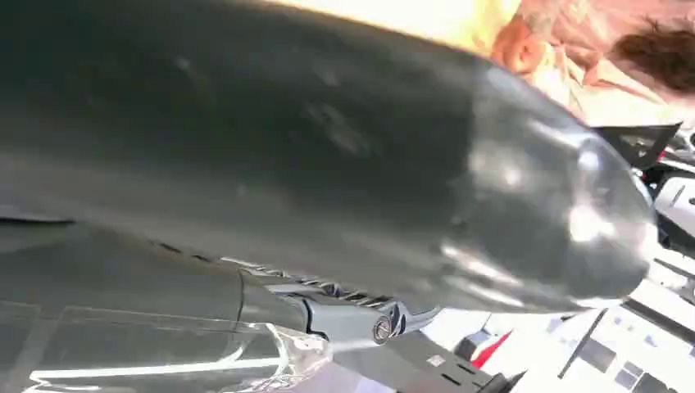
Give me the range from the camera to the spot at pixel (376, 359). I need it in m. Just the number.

0.951

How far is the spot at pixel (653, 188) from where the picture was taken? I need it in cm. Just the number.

151.9

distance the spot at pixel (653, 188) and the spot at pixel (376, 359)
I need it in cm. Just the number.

145.0

